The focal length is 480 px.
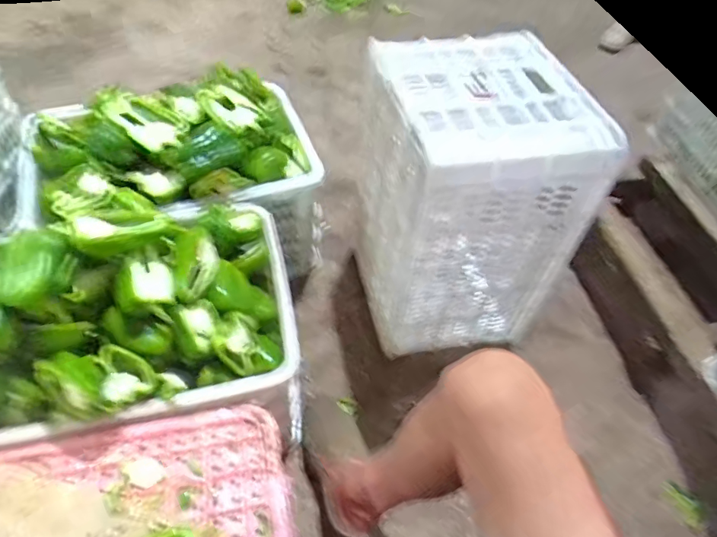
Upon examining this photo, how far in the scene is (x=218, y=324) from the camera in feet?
2.134

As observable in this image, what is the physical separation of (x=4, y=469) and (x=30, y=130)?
62.5 centimetres

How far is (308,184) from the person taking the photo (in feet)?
3.073

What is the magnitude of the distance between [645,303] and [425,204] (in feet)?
2.184

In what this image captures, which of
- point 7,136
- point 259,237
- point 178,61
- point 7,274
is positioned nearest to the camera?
point 7,274

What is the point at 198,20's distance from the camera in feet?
5.785

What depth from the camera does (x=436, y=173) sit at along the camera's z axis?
2.070 ft

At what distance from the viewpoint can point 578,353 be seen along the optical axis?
3.532 ft

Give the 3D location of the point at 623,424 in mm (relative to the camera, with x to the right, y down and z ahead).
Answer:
(530, 311, 968)

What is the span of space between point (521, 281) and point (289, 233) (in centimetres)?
46.5

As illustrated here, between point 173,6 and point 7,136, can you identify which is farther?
point 173,6

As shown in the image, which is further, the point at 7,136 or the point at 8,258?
the point at 7,136

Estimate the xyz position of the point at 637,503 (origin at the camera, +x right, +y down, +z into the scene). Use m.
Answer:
(0.513, 0.433, 0.891)

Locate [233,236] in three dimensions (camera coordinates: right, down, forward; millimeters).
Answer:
(-192, -48, 743)

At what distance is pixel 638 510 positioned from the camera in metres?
0.884

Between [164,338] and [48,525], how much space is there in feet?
0.764

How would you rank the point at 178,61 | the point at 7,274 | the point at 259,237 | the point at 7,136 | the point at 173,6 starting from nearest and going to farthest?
the point at 7,274 → the point at 259,237 → the point at 7,136 → the point at 178,61 → the point at 173,6

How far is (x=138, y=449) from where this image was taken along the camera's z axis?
596mm

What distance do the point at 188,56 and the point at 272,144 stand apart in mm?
885

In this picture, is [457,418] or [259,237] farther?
[259,237]

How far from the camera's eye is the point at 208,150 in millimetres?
847

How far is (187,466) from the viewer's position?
0.589 meters

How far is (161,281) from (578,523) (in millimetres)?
529
